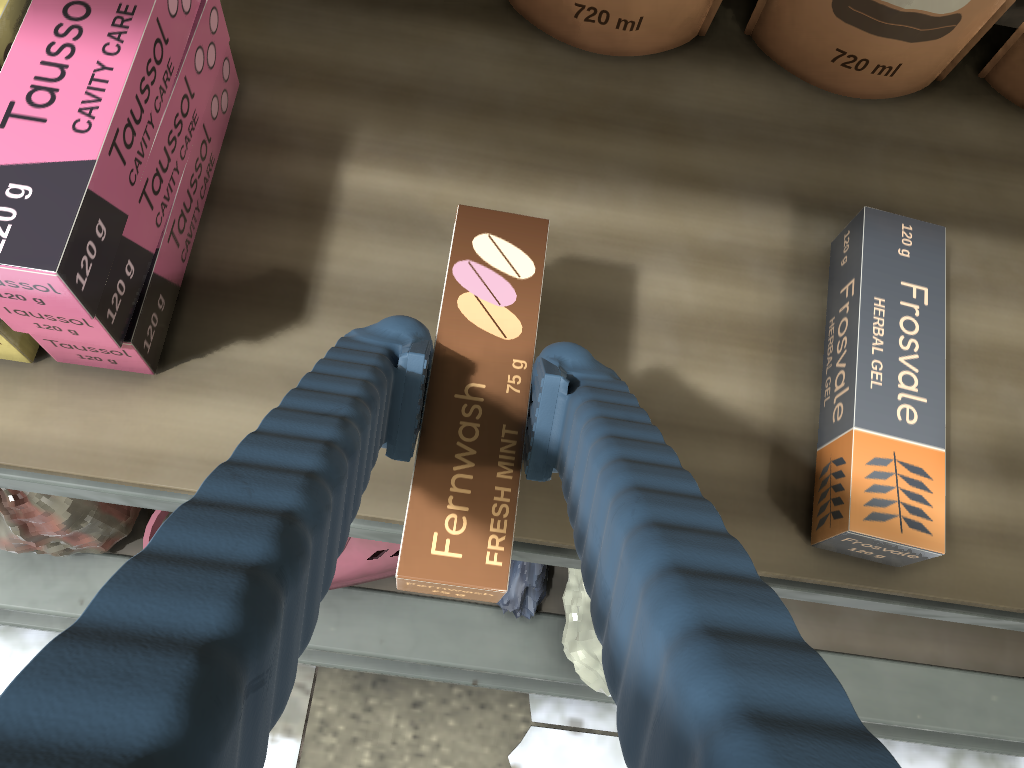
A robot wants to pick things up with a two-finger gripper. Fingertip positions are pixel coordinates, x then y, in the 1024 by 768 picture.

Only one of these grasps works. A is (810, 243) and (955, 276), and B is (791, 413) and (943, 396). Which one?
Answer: B

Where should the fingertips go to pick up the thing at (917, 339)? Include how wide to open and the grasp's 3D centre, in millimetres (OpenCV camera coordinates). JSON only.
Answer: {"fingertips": [[792, 359], [947, 407]], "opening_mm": 82, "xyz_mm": [180, 0, 406]}

